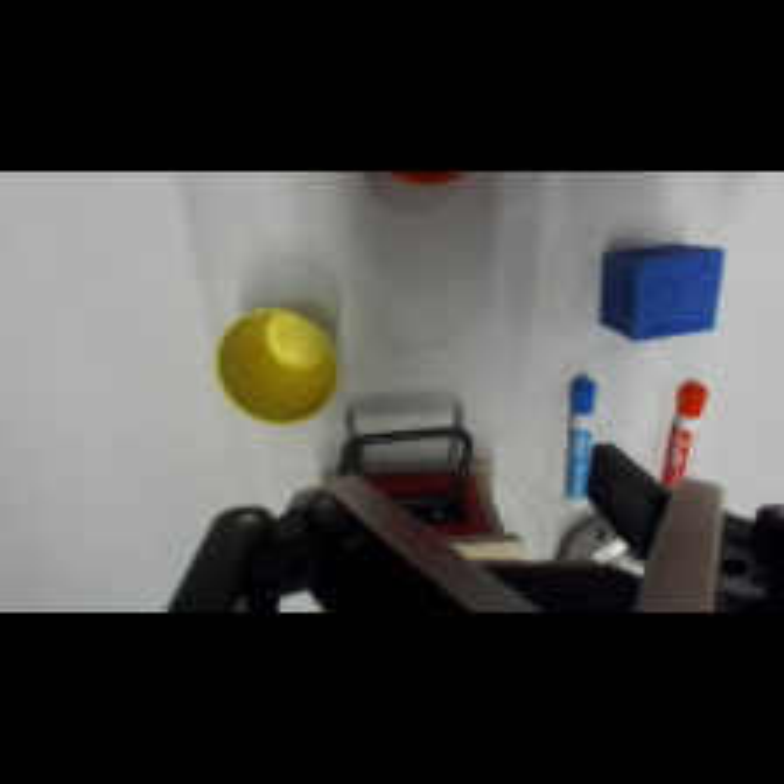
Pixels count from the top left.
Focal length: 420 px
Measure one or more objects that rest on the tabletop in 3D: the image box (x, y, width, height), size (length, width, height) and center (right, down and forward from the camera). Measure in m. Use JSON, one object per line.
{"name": "blue cube", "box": [602, 245, 122, 95], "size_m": [0.061, 0.057, 0.053], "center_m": [0.187, -0.073, 0.302]}
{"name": "yellow cup", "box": [217, 308, 123, 119], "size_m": [0.078, 0.060, 0.069], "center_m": [-0.078, -0.020, 0.312]}
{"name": "red marker", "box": [662, 382, 45, 108], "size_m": [0.095, 0.019, 0.015], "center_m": [0.249, 0.038, 0.363]}

